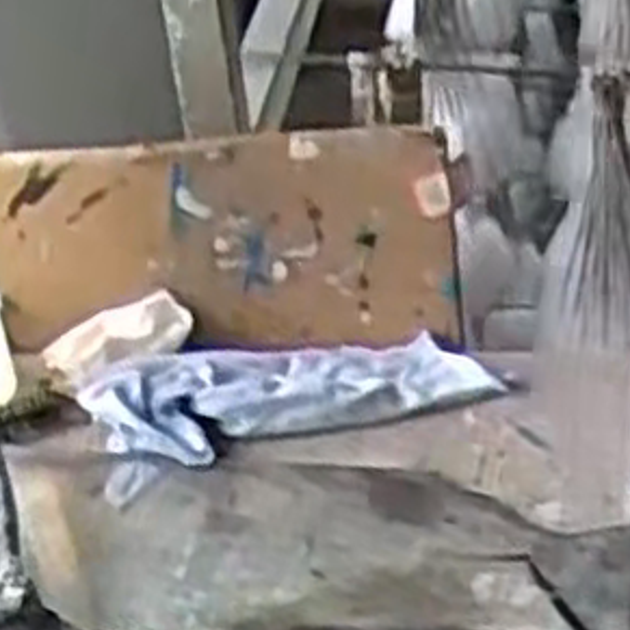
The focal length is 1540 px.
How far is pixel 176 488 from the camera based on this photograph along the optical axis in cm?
69.5

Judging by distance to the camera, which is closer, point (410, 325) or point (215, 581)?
point (215, 581)

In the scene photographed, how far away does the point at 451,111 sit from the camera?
3.676 feet

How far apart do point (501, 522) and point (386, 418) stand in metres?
0.090

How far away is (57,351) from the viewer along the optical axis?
0.792 m

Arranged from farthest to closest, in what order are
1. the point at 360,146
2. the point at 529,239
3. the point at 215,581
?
the point at 529,239 > the point at 360,146 > the point at 215,581

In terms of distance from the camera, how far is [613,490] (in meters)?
0.663

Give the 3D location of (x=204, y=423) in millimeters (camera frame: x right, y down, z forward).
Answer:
(-52, 51, 719)

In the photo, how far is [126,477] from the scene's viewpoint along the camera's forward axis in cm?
70.7

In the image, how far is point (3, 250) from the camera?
0.793 metres

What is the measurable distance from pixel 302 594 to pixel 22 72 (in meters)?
0.449

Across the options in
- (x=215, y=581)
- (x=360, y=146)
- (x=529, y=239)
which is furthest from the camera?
(x=529, y=239)

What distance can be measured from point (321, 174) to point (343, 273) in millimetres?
54

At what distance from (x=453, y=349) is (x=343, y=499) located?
0.367ft

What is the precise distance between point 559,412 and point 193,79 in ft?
0.872

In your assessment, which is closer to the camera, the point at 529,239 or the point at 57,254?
the point at 57,254

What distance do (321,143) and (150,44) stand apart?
195 mm

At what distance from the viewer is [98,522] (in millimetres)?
689

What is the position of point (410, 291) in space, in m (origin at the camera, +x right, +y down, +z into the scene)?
(0.047, -0.011, 0.761)

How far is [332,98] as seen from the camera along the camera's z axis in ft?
3.099

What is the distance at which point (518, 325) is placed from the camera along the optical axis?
4.902 feet

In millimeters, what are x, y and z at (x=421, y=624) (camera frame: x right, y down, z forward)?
(42, 122, 602)

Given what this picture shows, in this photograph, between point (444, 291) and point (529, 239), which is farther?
point (529, 239)
